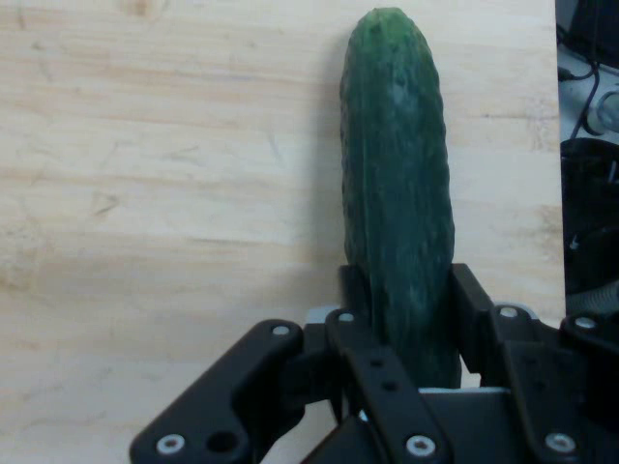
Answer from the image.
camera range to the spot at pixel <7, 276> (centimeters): 23
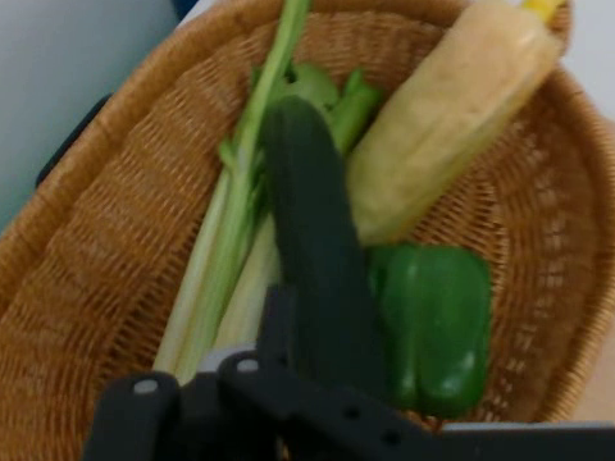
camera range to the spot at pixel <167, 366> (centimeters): 39
